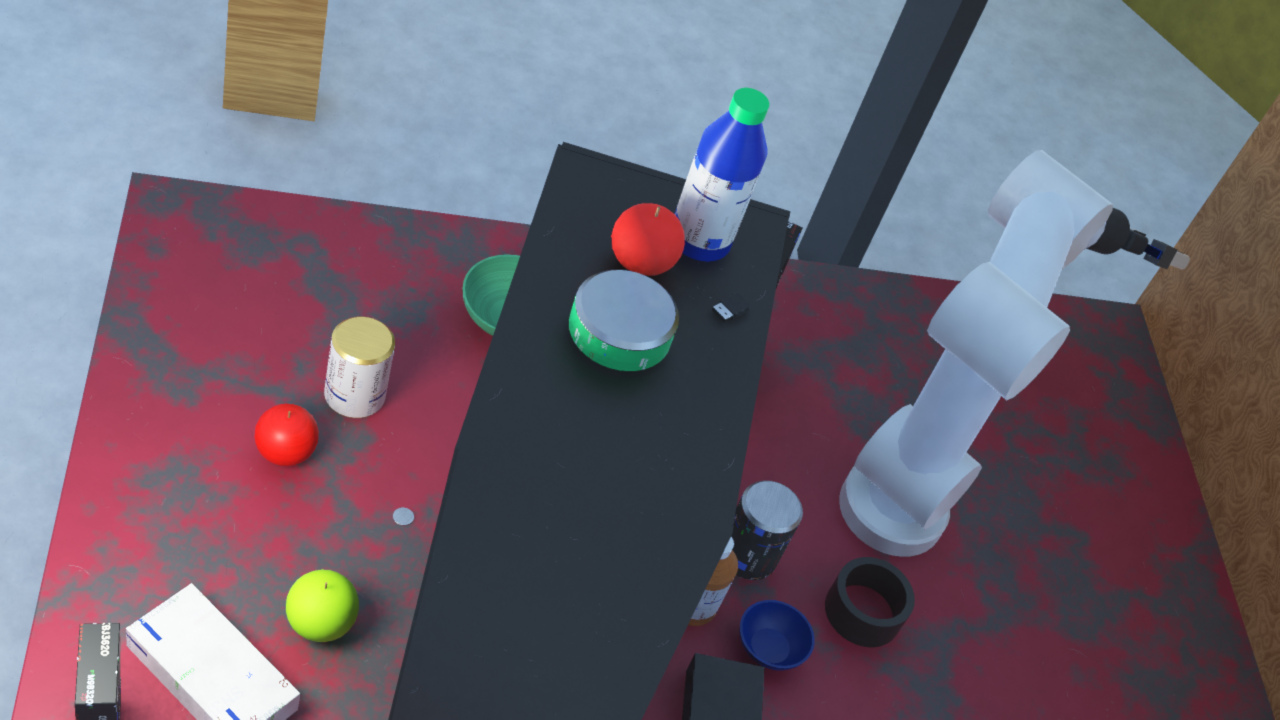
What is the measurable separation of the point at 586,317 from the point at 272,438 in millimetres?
704

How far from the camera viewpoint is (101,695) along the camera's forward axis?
4.972 feet

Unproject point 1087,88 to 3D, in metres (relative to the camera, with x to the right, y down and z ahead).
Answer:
(1.077, -0.653, 3.935)

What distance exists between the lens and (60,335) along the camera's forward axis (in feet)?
9.10

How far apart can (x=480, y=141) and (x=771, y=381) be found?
4.382 feet

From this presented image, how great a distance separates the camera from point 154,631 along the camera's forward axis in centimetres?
169.9

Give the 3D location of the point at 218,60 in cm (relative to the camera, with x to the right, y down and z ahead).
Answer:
(-85.0, -60.4, 329.6)

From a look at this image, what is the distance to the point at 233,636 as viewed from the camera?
1.72m

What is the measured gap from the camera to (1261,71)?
3.96m

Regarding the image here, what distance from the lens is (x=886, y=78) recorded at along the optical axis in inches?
114.68

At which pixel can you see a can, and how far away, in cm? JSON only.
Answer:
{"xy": [764, 527], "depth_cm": 188.1}

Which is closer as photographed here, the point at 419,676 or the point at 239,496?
the point at 419,676

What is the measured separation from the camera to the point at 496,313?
7.008ft

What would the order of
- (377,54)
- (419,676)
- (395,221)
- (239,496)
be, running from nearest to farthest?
(419,676) < (239,496) < (395,221) < (377,54)

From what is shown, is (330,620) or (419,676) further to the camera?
(330,620)

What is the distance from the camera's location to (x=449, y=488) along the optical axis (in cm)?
124.8

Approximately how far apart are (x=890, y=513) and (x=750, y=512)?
0.23 m

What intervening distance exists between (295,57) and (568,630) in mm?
2021
